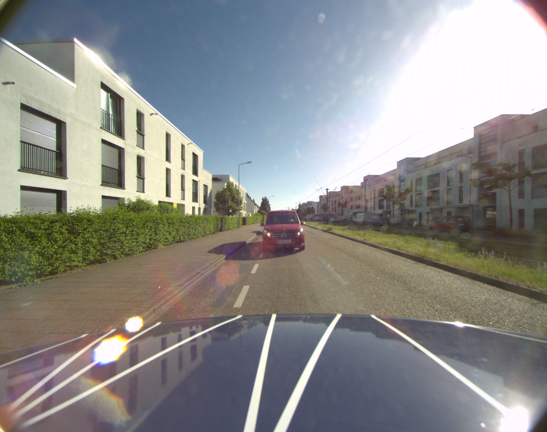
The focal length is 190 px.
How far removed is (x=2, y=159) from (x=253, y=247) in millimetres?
9542

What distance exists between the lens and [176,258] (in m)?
7.29

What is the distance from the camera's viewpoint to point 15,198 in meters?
6.47

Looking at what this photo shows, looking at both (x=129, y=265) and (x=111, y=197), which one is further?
(x=111, y=197)

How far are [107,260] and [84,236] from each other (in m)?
1.26

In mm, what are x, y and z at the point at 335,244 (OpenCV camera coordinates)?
(3266, 1416, 10328)

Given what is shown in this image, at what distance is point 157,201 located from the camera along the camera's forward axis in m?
14.0

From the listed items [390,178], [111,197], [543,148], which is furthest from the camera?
[390,178]

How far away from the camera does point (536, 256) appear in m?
7.26

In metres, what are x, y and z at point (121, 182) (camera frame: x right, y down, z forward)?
(-8.73, -2.01, 10.96)

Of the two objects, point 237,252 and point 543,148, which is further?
point 543,148

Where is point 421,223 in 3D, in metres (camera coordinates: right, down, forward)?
(23.66, 0.90, 30.99)

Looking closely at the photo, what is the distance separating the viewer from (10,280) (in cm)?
390

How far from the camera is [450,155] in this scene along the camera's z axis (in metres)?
30.9

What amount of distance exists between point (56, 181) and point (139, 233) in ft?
13.7

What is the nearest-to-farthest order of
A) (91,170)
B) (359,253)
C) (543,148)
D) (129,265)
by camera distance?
(129,265) → (359,253) → (91,170) → (543,148)

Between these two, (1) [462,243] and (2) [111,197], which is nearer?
(2) [111,197]

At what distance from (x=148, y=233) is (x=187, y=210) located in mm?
11475

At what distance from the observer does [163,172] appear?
14.7 meters

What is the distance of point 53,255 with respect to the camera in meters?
4.59

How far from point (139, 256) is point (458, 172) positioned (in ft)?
124

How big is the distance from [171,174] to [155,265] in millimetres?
11875

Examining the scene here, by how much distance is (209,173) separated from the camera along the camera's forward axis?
80.4 ft
